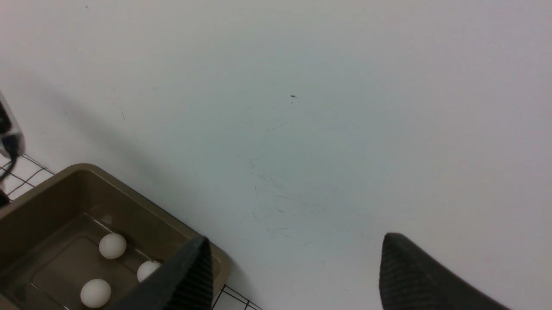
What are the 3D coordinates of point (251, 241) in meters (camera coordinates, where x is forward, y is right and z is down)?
(0.566, -0.048, 0.115)

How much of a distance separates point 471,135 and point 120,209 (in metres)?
0.52

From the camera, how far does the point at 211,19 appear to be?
1.277 ft

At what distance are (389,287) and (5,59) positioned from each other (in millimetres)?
662

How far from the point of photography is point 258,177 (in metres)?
0.49

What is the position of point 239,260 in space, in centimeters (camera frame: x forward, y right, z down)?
(60.4, -6.8, 15.2)

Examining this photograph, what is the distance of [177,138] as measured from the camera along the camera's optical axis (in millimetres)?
510

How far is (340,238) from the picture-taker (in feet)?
1.60

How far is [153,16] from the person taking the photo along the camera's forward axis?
0.42 metres

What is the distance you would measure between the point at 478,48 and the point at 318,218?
0.856ft

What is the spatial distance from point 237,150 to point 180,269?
38.7 cm

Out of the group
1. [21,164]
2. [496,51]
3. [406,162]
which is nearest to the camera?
[496,51]

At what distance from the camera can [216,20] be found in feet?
1.27

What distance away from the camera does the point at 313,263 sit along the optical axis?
0.54 m

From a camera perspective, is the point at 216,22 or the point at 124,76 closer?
the point at 216,22

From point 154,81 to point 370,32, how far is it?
0.27 metres

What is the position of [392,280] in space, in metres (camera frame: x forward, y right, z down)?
(0.107, 0.029, 0.032)

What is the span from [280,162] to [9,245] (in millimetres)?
406

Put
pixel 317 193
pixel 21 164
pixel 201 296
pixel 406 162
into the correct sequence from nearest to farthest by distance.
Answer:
1. pixel 201 296
2. pixel 406 162
3. pixel 317 193
4. pixel 21 164

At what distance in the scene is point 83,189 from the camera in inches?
24.73

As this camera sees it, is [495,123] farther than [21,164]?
No

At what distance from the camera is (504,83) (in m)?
0.31

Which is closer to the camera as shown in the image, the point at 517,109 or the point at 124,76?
the point at 517,109
